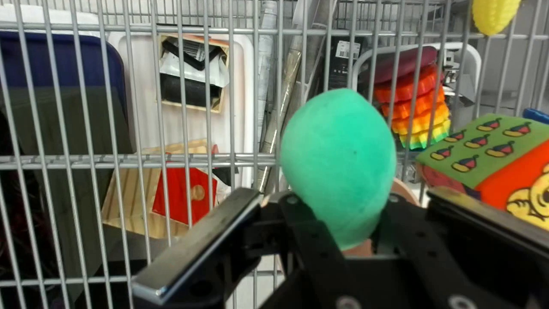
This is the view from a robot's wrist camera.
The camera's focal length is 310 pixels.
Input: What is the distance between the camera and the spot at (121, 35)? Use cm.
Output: Approximately 61.3 cm.
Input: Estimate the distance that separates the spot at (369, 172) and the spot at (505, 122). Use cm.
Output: I get 19.8 cm.
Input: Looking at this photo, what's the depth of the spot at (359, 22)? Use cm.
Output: 84.2 cm from the camera.
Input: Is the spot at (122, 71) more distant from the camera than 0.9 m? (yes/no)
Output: no
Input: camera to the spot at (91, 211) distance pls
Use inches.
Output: Looks like 18.7 in.
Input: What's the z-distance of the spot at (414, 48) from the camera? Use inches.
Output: Depth: 27.6 in.
